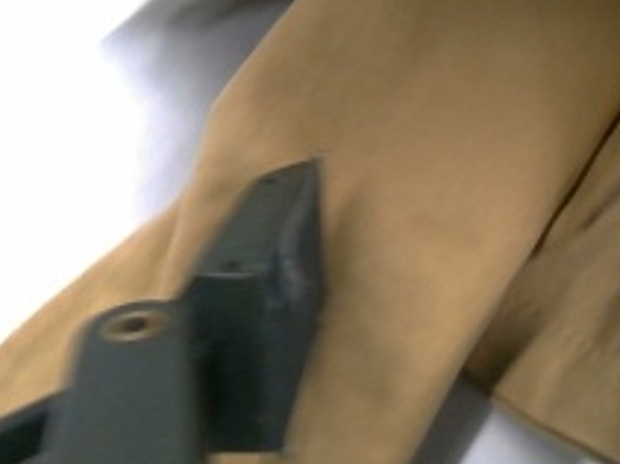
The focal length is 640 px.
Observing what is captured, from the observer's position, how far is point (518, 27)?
0.14 m

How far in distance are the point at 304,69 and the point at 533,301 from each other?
7.0cm

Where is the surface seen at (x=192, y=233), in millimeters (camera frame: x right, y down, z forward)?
(-22, 0, 126)

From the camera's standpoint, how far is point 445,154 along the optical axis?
0.13 meters

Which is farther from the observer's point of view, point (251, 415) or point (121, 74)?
point (121, 74)

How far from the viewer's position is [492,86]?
0.14m

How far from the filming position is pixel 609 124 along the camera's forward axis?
136 millimetres

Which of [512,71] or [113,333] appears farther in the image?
[512,71]

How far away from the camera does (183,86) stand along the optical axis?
0.571 ft

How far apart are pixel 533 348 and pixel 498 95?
5.5 cm

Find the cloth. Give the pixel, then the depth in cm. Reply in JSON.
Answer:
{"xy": [498, 145], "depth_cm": 13.1}

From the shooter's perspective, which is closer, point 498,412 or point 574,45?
point 498,412

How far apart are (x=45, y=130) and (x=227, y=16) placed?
5.9 cm

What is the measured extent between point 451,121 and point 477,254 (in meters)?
0.03

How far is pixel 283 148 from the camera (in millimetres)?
130

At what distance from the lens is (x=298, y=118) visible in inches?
5.18

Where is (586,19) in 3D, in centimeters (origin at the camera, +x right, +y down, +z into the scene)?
(6.6, -5.1, 14.2)

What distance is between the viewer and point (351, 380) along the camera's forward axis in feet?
0.36
